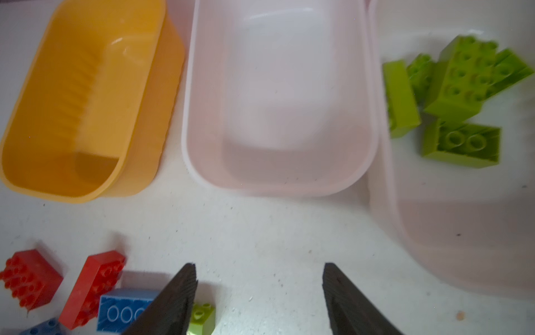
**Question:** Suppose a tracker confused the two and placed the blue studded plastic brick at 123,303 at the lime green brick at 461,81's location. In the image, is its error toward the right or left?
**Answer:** right

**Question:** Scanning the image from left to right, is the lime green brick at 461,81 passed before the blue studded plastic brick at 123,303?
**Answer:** no

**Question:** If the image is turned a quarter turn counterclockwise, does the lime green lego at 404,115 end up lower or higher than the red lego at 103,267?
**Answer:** higher

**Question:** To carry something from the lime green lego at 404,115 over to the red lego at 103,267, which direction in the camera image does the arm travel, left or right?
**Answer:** left

